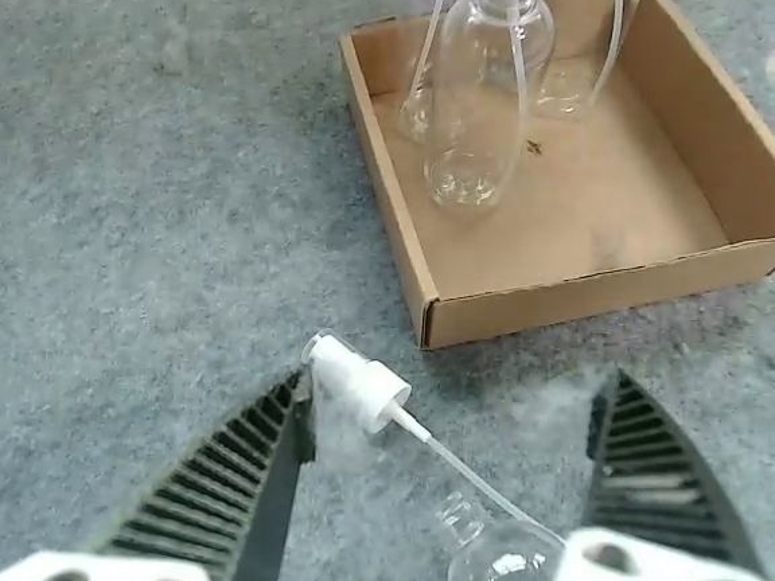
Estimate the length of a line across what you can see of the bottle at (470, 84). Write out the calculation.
Physical size ≈ 3.8 cm
Edges: (432, 77), (530, 95)
Size in the image = √((530 − 432)² + (95 − 77)²) = 100 px
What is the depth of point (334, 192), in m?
0.290
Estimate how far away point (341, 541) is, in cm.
21.4
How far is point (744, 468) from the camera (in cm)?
21.8
